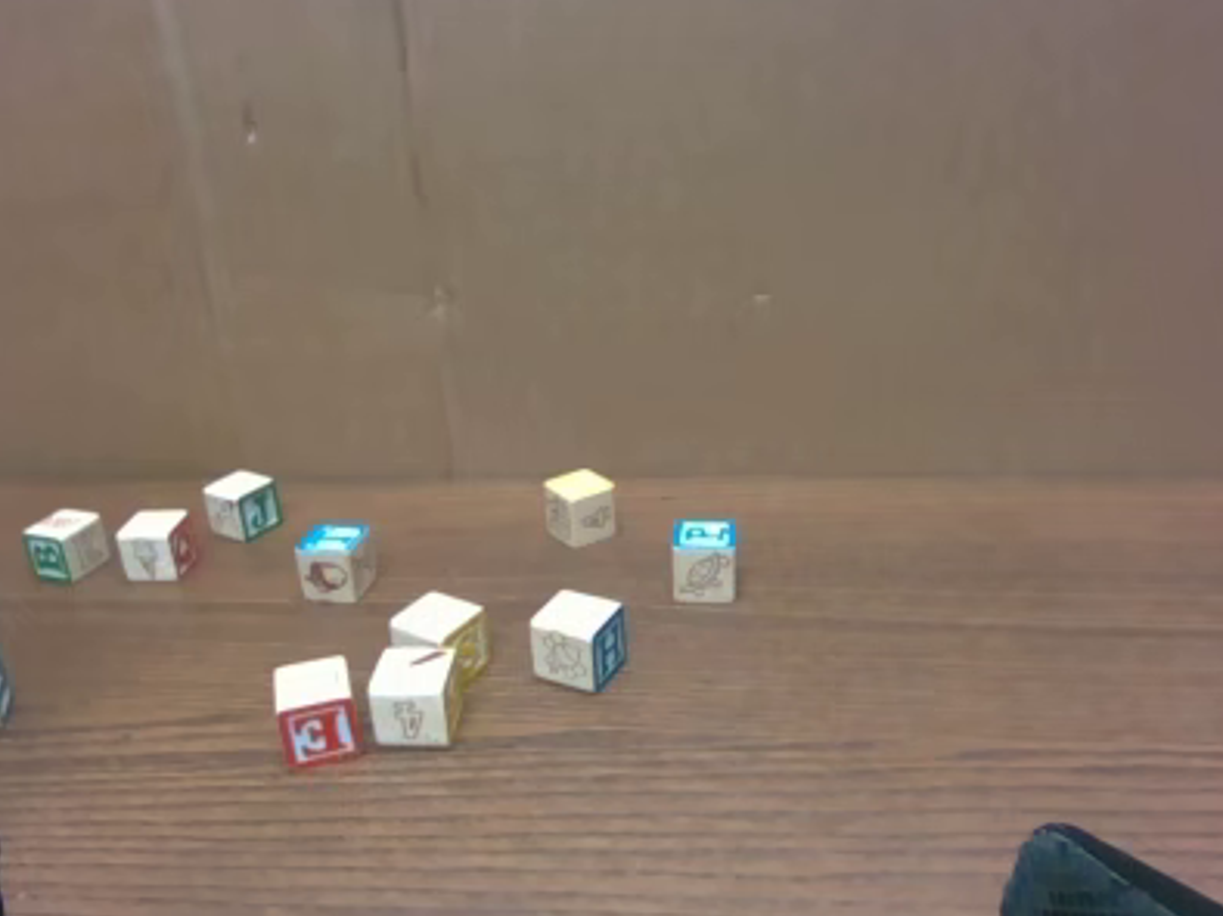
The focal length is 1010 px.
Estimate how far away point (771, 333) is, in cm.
57.3
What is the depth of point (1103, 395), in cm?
55.7
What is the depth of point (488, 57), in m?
0.532
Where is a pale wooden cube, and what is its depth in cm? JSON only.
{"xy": [582, 619], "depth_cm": 43.3}
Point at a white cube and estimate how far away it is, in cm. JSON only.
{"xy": [417, 690], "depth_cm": 39.5}
